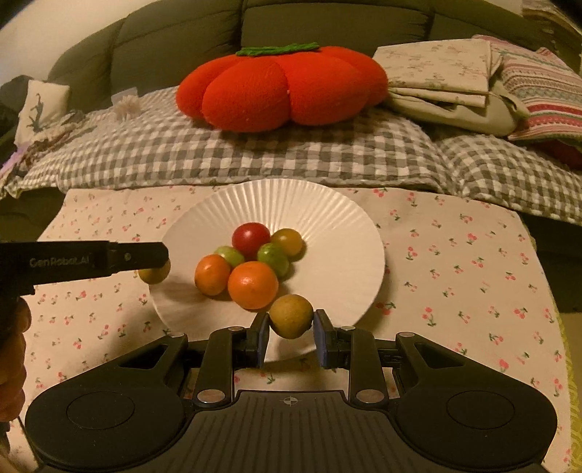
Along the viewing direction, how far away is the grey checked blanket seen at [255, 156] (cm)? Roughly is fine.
36 cm.
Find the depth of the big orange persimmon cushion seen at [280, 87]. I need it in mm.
308 mm.
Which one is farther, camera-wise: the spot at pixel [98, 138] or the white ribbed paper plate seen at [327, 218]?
The spot at pixel [98, 138].
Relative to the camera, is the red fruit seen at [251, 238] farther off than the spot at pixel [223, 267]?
Yes.
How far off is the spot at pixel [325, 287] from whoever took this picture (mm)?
235 mm.
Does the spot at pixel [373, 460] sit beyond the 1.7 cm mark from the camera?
Yes.
